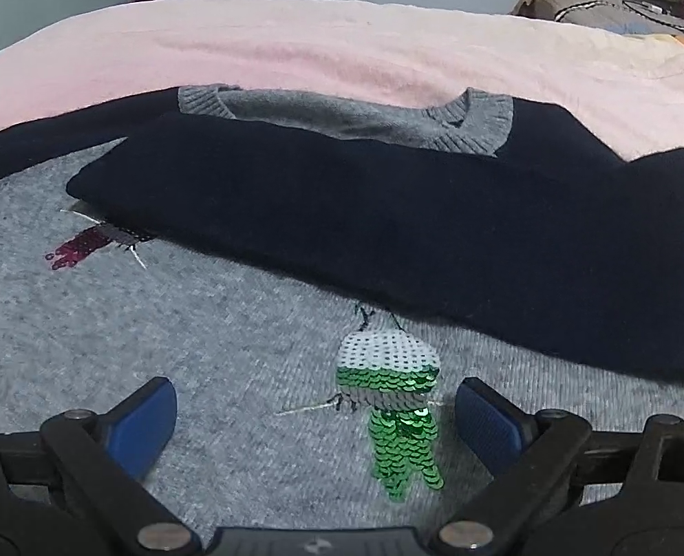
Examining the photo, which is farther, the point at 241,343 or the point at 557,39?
the point at 557,39

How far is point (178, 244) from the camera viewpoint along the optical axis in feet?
0.744

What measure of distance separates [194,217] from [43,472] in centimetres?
15.7

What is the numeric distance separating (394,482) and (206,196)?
6.01 inches

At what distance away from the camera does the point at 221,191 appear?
232 millimetres

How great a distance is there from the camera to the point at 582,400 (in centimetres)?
16.1

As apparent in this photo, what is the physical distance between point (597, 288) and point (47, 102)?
43.6 centimetres

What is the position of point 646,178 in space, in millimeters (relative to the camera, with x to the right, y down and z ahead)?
(154, -49, 223)

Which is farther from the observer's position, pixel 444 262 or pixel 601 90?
pixel 601 90

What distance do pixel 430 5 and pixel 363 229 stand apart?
137.9cm

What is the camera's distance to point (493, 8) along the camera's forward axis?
4.283 feet

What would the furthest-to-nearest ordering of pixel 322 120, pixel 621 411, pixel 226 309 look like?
1. pixel 322 120
2. pixel 226 309
3. pixel 621 411

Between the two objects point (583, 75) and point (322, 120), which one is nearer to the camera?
point (322, 120)

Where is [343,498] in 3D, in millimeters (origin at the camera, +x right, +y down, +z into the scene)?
(1, 63, 138)

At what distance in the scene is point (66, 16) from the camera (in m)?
1.065

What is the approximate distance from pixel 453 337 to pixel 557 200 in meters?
0.091

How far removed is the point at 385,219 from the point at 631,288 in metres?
0.108

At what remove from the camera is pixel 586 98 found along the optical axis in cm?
37.5

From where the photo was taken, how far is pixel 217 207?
0.738 feet

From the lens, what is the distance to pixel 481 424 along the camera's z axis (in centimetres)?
12.1

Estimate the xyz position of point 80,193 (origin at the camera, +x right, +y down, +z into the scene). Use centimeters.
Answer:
(-13.2, -4.2, 23.5)

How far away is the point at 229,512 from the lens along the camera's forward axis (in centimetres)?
13.3

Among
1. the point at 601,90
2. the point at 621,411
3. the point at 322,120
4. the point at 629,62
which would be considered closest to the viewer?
the point at 621,411
